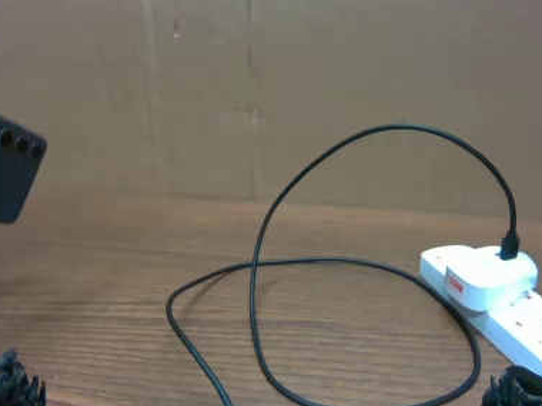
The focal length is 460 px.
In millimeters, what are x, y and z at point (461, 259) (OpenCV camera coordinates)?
(167, 50, 403)

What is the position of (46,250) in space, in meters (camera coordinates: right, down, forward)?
(-0.265, 0.056, 0.544)

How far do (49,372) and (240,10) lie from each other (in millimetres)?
448

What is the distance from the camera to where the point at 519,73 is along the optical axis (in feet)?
1.73

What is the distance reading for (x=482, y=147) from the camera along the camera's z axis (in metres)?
0.57

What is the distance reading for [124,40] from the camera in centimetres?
61.9

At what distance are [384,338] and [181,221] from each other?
319 millimetres

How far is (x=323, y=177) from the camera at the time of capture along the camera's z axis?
63.1 cm

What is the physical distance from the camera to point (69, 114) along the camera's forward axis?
68.0 centimetres

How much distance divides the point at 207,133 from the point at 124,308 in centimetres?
29.2

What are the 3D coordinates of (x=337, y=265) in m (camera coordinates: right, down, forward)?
(0.071, 0.067, 0.495)

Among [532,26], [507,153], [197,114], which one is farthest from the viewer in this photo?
[197,114]

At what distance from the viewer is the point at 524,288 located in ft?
1.24

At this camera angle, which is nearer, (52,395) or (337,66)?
(52,395)

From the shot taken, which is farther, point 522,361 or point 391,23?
point 391,23

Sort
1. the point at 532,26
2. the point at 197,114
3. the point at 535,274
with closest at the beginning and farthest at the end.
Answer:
the point at 535,274 < the point at 532,26 < the point at 197,114

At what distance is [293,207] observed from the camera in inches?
25.09

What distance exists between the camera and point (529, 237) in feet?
1.78

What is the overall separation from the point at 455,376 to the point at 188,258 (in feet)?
0.98

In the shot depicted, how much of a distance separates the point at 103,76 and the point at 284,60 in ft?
0.84

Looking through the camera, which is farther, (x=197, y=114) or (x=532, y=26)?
(x=197, y=114)

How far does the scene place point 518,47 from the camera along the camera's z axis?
519mm

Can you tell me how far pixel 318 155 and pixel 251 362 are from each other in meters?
0.33
